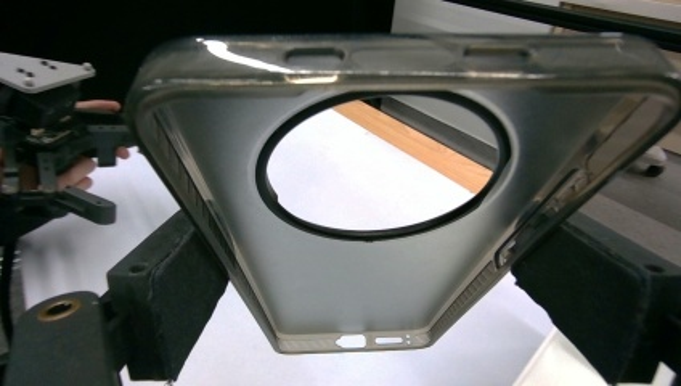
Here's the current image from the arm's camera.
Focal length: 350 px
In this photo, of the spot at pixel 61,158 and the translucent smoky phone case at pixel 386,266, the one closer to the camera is the translucent smoky phone case at pixel 386,266.
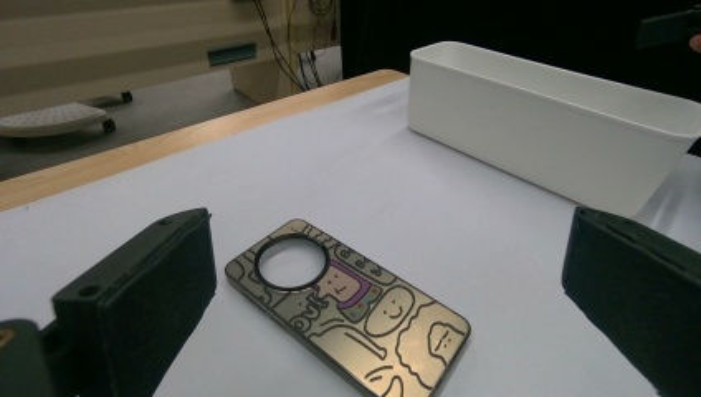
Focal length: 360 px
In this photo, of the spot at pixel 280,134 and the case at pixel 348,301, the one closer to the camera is the case at pixel 348,301.
